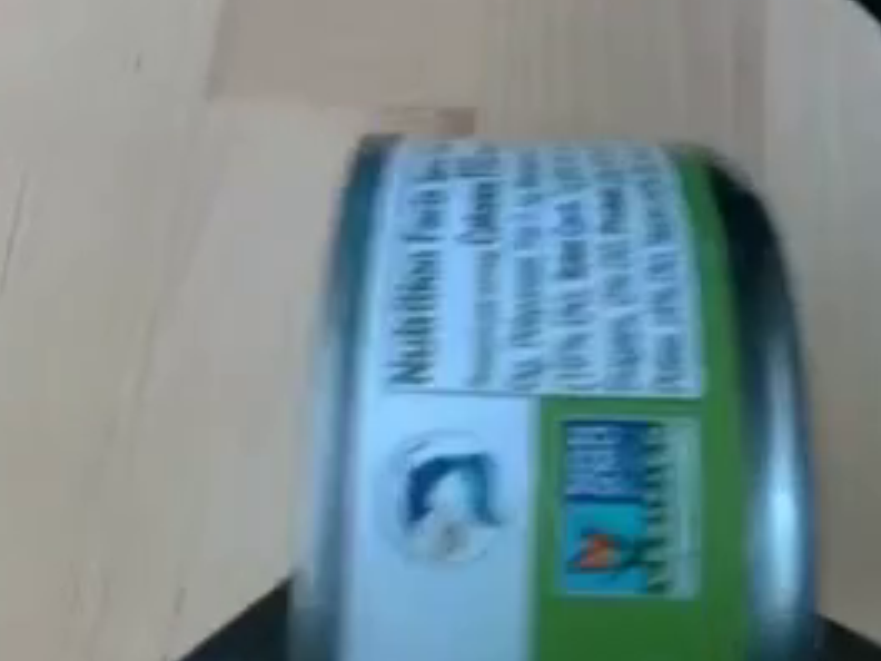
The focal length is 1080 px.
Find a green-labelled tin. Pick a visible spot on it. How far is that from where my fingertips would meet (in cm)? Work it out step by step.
Where the fingertips would meet: pixel (490, 613), depth ≈ 11.0 cm
Green-labelled tin: pixel (548, 549), depth ≈ 7.3 cm
Forward = object depth - fingertip depth = 7.3 - 11.0 = -3.7 cm
Right of the fingertips ≈ 0.1 cm
Down from the fingertips ≈ -1.1 cm
Total distance = sqrt(forward^2 + right^2 + down^2) = sqrt((-3.7)^2 + 0.1^2 + (-1.1)^2) = 3.9 cm
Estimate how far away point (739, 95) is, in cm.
17.5
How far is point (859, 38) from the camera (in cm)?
17.6
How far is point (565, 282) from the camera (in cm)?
8.2
